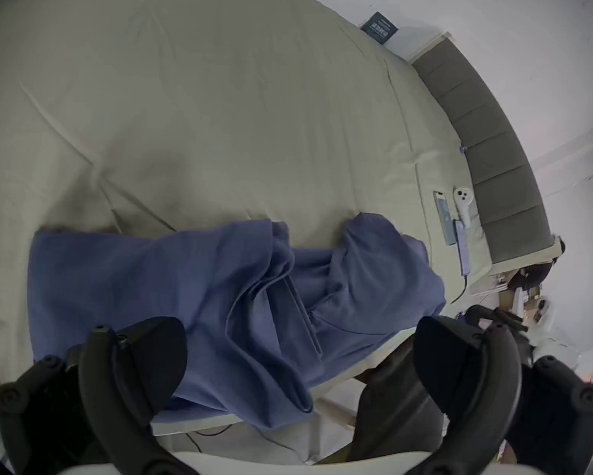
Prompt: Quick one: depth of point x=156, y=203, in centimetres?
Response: It's roughly 14.7cm from the lens.

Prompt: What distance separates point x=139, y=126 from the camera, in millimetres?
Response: Looks like 142mm.

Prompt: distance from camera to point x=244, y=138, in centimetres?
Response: It's roughly 20.1cm from the lens.

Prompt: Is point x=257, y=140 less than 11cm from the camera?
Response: no

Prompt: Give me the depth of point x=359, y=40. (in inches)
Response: Roughly 20.0in.

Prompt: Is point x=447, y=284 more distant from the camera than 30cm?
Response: yes

